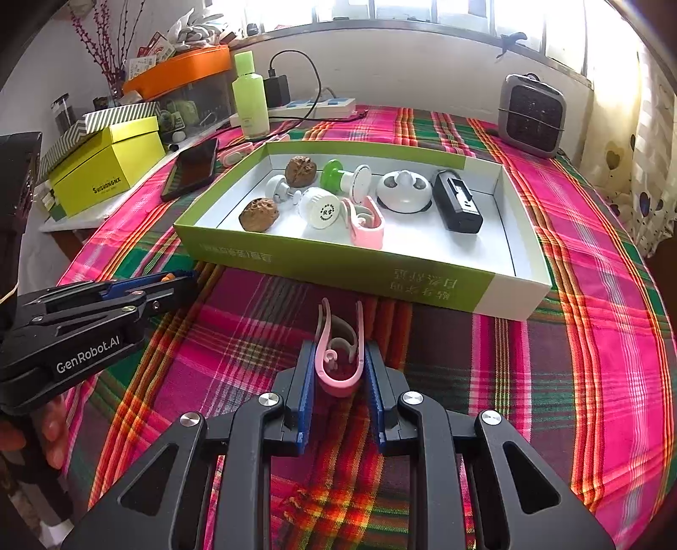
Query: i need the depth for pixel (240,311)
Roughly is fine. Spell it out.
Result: fifteen centimetres
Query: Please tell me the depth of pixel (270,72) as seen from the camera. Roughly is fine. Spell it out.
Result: thirty-seven centimetres
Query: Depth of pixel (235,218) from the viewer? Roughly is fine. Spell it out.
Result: twenty-one centimetres
